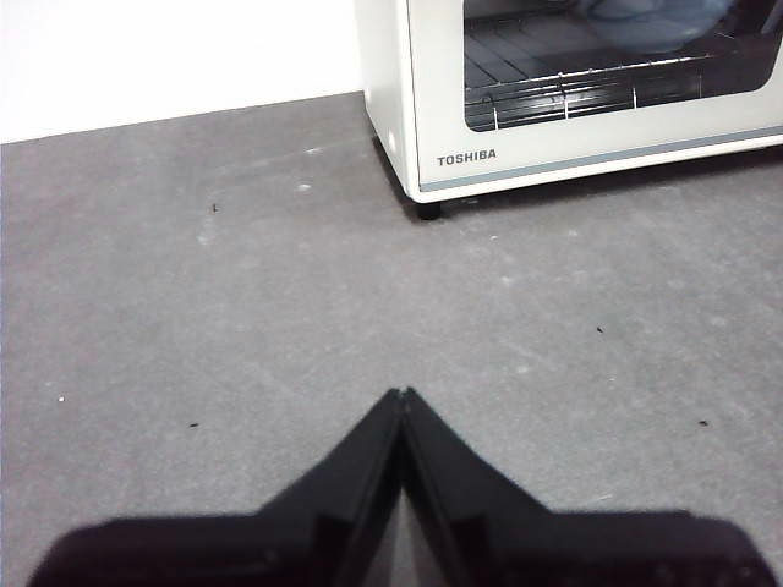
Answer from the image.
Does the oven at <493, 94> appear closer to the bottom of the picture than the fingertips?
no
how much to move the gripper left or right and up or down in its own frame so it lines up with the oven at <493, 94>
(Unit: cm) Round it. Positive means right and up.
(+6, +7)
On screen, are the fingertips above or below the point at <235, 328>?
below
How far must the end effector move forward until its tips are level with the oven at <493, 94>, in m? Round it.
0.28
